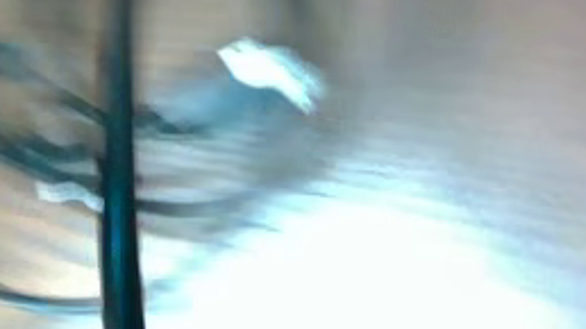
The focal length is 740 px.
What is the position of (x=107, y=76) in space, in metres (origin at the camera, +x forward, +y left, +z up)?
(0.253, 0.065, 0.031)

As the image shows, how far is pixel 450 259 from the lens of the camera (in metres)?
0.234

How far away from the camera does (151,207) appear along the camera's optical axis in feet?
0.847

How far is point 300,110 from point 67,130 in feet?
0.287

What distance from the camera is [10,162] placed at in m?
0.272

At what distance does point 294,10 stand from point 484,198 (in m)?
0.078

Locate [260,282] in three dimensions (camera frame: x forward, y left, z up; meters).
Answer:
(0.252, 0.012, -0.039)

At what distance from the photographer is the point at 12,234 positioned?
27.7cm

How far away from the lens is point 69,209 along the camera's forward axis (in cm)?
26.7

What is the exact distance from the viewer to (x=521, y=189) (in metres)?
0.225

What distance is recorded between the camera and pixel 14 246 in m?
0.278

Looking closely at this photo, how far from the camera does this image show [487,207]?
22.8cm

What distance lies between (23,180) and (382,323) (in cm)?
13.9

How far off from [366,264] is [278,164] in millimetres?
41

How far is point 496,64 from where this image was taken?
22.1 centimetres

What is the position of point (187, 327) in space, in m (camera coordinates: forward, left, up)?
(0.263, 0.038, -0.058)

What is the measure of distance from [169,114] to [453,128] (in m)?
0.089
